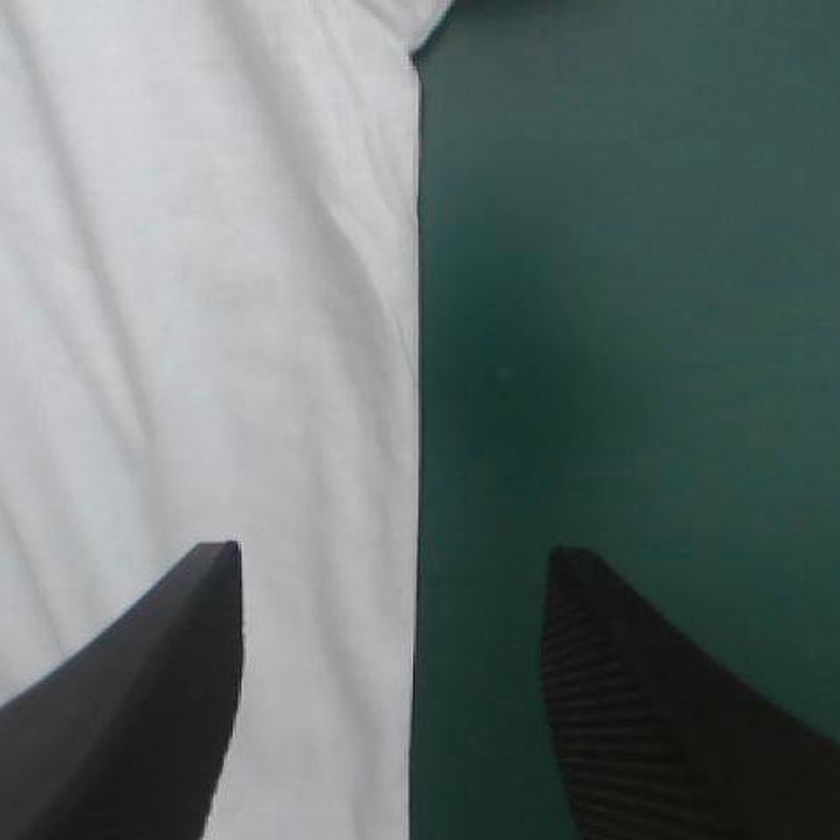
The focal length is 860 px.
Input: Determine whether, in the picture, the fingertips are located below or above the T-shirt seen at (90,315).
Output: below
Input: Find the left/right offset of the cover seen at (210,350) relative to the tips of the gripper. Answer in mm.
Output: 46 left
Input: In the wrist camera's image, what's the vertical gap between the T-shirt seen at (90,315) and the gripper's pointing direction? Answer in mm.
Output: 11 up
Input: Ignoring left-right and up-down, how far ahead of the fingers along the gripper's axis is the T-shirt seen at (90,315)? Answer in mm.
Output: 108
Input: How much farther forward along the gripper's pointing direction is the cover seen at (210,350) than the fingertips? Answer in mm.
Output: 105
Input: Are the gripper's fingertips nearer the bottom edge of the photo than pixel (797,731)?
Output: no
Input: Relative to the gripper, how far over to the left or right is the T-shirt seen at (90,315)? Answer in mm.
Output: 76 left
